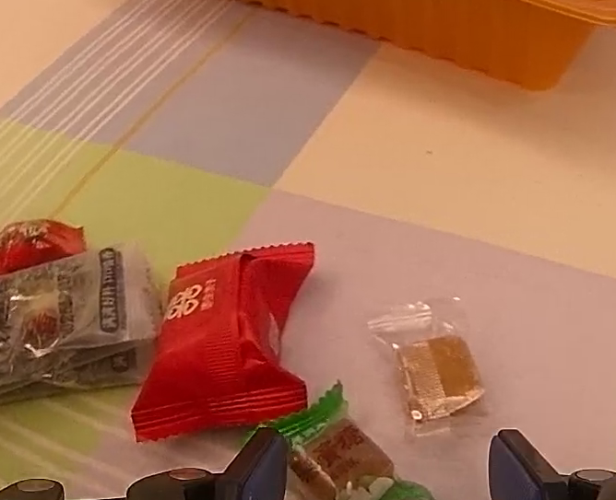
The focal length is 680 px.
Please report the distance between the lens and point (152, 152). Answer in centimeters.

26.8

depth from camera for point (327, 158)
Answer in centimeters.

25.9

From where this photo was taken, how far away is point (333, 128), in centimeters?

27.1

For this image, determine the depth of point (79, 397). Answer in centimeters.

19.7

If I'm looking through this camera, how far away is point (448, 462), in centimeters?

17.8

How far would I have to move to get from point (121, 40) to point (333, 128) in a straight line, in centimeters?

13.0

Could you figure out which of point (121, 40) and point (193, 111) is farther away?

point (121, 40)

